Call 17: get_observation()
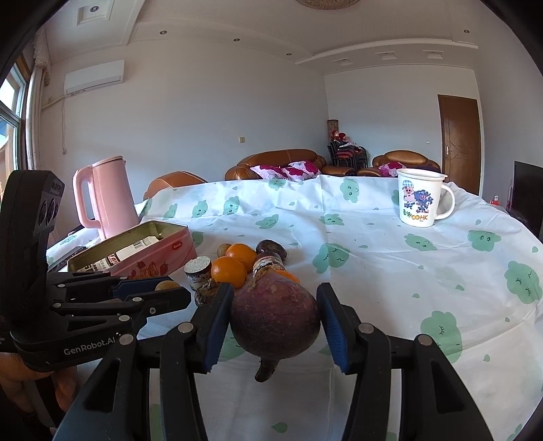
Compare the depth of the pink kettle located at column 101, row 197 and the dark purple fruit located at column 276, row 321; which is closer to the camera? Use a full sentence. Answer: Of the two, the pink kettle located at column 101, row 197 and the dark purple fruit located at column 276, row 321, the one nearest the camera is the dark purple fruit.
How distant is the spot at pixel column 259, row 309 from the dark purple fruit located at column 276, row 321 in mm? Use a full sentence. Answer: As the crow flies, the dark purple fruit located at column 276, row 321 to the spot at pixel column 259, row 309 is 9 millimetres.
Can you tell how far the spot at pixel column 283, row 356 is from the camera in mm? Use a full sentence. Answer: The camera sees the spot at pixel column 283, row 356 at a depth of 86 millimetres.
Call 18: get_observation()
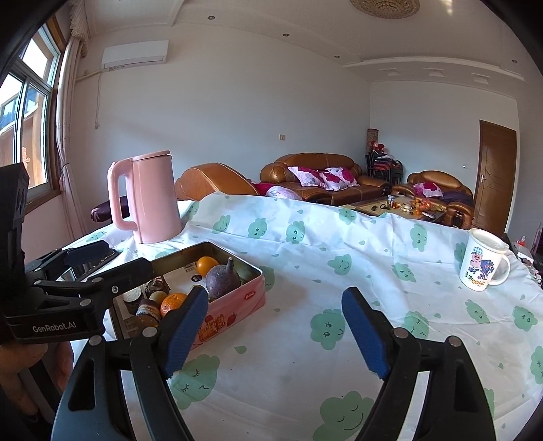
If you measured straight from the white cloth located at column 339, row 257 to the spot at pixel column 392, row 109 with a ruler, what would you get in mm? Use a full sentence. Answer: A straight line from the white cloth located at column 339, row 257 to the spot at pixel column 392, row 109 would be 4791 millimetres long.
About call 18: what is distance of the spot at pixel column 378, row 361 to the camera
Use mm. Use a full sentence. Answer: The range from the camera to the spot at pixel column 378, row 361 is 59 millimetres.
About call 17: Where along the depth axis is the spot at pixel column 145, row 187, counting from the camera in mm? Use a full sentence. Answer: The camera sees the spot at pixel column 145, row 187 at a depth of 2143 millimetres.
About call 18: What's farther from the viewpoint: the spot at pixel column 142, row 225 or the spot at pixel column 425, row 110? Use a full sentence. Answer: Depth comparison of the spot at pixel column 142, row 225 and the spot at pixel column 425, row 110: the farther is the spot at pixel column 425, row 110.
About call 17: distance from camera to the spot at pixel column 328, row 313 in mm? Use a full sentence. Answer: From the lens, the spot at pixel column 328, row 313 is about 90 millimetres away.
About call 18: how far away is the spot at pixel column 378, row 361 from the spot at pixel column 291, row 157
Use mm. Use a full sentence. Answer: The real-world distance between the spot at pixel column 291, row 157 and the spot at pixel column 378, row 361 is approximately 3029 millimetres.
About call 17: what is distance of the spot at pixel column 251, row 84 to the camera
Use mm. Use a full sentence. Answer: The z-distance from the camera to the spot at pixel column 251, row 84 is 2790 millimetres.
